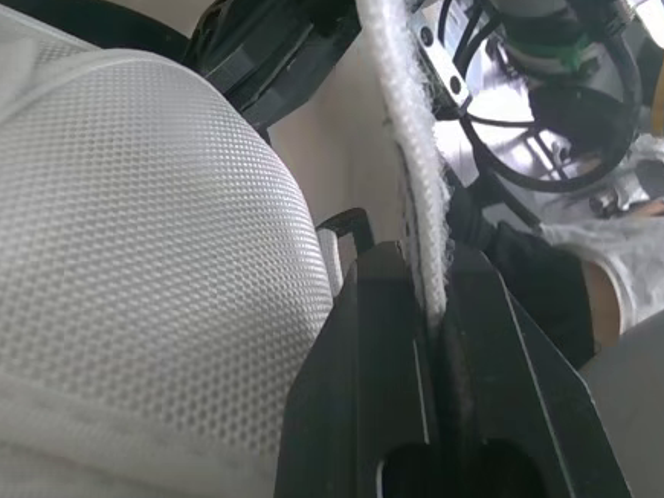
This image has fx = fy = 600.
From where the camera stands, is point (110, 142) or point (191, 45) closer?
Point (110, 142)
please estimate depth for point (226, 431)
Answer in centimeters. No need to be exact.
7 cm
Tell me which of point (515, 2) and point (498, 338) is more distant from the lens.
Point (515, 2)
